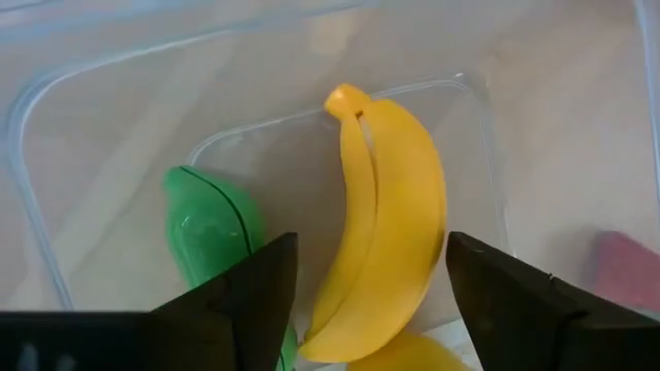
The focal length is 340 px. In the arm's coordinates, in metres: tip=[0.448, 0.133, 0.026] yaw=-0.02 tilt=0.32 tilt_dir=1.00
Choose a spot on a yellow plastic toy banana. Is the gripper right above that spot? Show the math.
Yellow plastic toy banana: pixel (386, 216)
Going straight down, the gripper lands at: (363, 247)
Gap right in the picture ≈ 0.005 m
Gap up in the picture ≈ 0.012 m
Picture right, in the arm's axes = (cos(yaw), sin(yaw)) = (cos(-0.02), sin(-0.02)) = (1.000, -0.020)
Picture up, in the arm's axes = (-sin(yaw), cos(yaw)) = (0.020, 1.000)
Move = gap right × picture right + gap up × picture up = 0.005 × (1.000, -0.020) + 0.012 × (0.020, 1.000) = (0.005, 0.012) m
New position = tip + move = (0.448, 0.133) + (0.005, 0.012) = (0.453, 0.145) m
Length of the move = √(0.005² + 0.012²) = 0.013 m
Lined up (within 0.02 m)? 0.013 < 0.02, so yes
